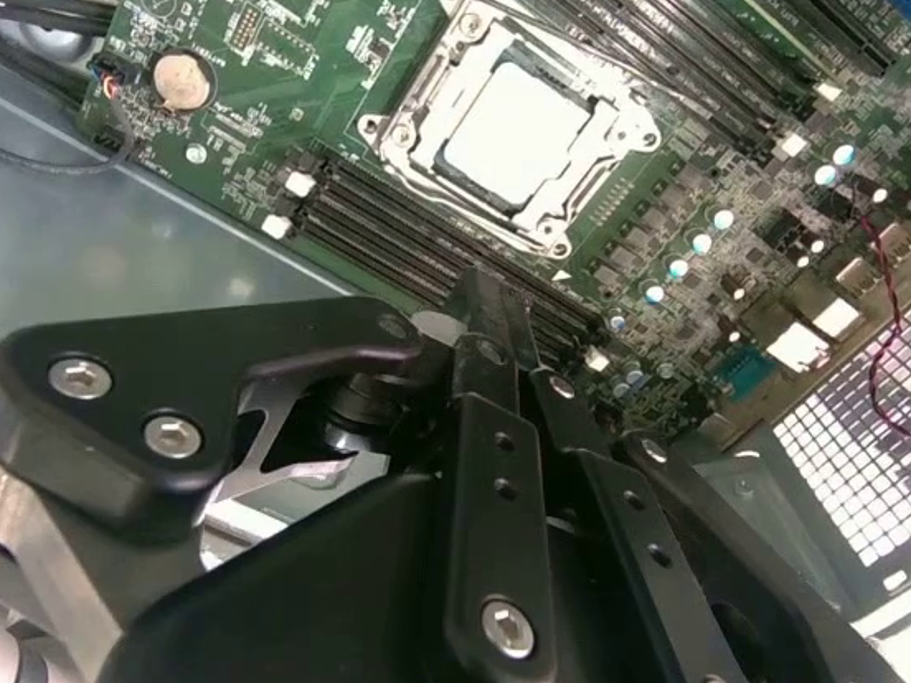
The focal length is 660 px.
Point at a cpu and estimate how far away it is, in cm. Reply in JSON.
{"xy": [517, 129], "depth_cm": 24.9}
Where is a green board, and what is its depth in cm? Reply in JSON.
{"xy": [269, 40], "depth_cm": 23.9}
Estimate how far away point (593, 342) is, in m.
0.297
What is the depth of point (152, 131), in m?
0.256
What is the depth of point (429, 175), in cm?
26.4
